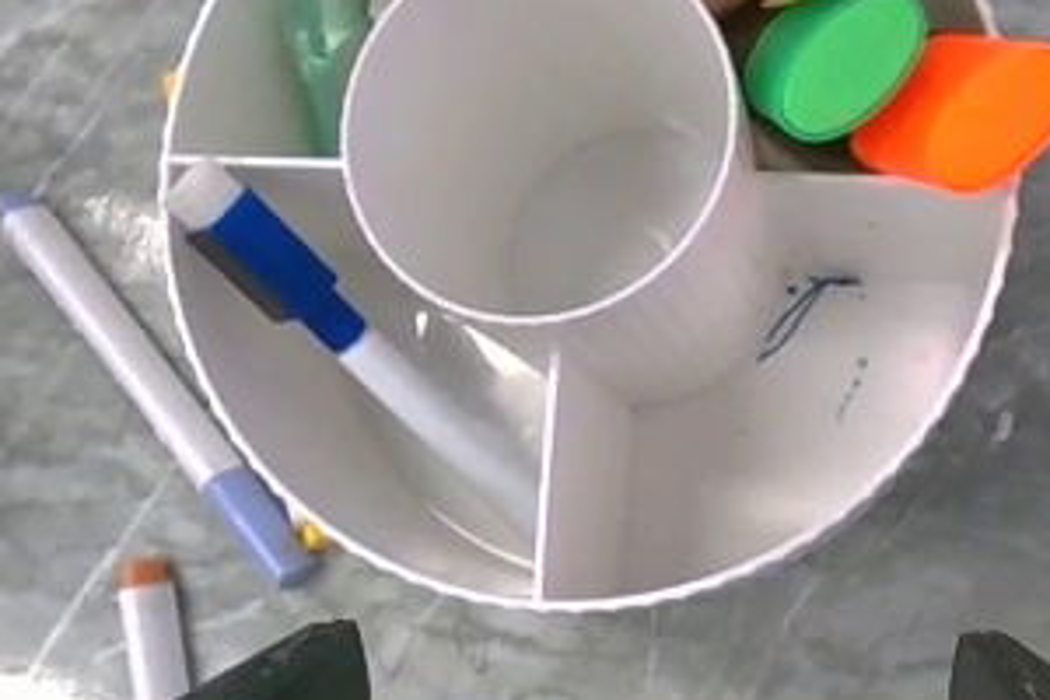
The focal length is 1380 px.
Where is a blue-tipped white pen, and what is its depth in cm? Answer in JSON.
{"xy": [36, 236], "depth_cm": 33.8}
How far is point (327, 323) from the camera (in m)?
0.248
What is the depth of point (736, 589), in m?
0.320
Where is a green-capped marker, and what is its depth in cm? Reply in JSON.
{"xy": [831, 61], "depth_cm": 19.9}
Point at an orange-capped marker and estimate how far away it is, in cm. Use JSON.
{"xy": [988, 103], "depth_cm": 19.9}
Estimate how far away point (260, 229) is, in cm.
23.8
